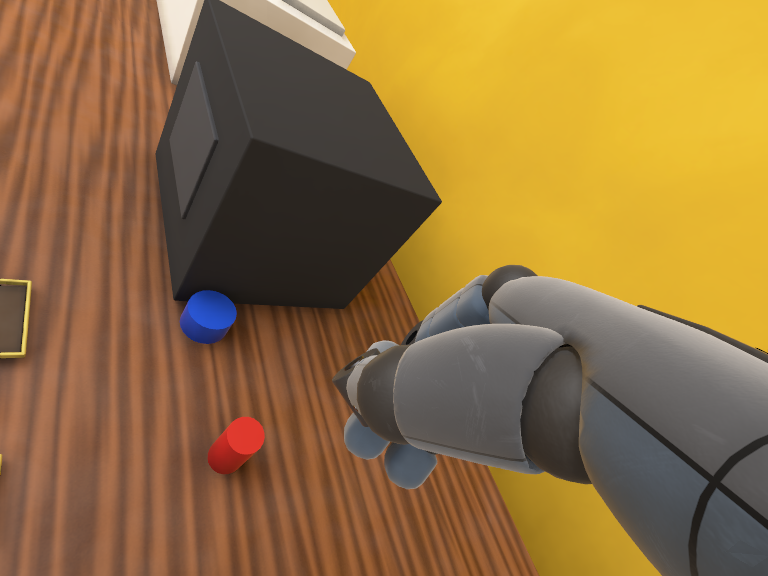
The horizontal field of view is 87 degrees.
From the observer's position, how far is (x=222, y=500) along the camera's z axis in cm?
36.3

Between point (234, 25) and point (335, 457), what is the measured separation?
490mm

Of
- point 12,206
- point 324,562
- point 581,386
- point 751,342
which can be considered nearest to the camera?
point 581,386

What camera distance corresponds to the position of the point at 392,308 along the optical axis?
68.8cm

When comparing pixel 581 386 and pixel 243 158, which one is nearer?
pixel 581 386

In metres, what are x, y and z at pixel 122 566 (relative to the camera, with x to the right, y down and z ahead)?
(-0.194, 0.206, 0.298)

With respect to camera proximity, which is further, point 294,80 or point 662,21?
point 662,21

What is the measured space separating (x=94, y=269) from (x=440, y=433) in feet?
1.540

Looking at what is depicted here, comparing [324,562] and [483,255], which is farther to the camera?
[483,255]

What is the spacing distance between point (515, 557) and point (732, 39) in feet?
2.830

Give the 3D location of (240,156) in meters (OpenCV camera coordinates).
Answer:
(-0.121, -0.110, 0.338)

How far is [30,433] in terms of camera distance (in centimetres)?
31.3

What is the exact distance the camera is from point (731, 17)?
65.9 cm

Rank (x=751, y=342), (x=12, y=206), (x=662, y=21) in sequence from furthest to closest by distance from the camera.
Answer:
(x=662, y=21)
(x=751, y=342)
(x=12, y=206)

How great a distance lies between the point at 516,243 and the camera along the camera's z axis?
0.917 metres

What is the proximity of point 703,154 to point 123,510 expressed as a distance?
91.3cm

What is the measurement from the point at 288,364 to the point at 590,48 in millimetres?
863

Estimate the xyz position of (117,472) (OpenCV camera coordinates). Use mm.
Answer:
(-219, 152, 330)

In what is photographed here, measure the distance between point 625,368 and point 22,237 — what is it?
525 millimetres

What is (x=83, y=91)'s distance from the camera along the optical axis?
1.873ft

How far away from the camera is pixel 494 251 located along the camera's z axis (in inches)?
37.71

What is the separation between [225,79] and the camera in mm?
380

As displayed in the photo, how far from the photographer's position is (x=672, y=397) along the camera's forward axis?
50 millimetres
